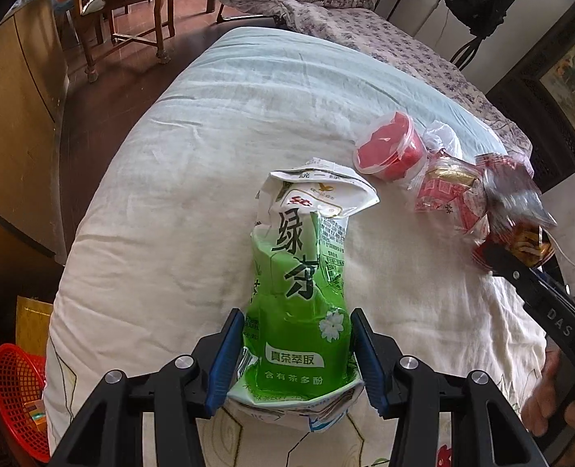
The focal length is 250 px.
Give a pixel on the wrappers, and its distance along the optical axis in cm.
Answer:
(444, 194), 15.2 cm

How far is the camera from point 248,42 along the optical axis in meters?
0.23

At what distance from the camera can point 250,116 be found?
175mm

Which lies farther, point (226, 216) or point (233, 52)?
point (233, 52)

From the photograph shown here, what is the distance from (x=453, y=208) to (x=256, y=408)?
18.0 cm

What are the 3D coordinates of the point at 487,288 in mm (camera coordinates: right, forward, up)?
(176, 164, -45)

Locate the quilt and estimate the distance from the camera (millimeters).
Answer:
[183,202], 138 millimeters

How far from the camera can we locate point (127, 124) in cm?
75.5

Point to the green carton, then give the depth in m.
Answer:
(301,284), 0.090 m

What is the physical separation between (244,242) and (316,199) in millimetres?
49

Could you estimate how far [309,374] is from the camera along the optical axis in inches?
3.33

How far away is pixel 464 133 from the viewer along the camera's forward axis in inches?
9.53

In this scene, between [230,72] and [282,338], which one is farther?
[230,72]

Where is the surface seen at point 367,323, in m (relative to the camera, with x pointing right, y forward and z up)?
(0.033, 0.095, -0.037)

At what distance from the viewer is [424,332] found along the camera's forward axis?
137 mm

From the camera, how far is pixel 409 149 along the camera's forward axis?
0.471ft

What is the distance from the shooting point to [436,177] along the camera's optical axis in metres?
0.16

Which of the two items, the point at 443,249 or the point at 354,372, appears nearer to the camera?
the point at 354,372

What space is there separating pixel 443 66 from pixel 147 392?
1.38 m

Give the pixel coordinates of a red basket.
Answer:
[20,398]

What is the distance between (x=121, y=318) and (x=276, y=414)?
9.1cm
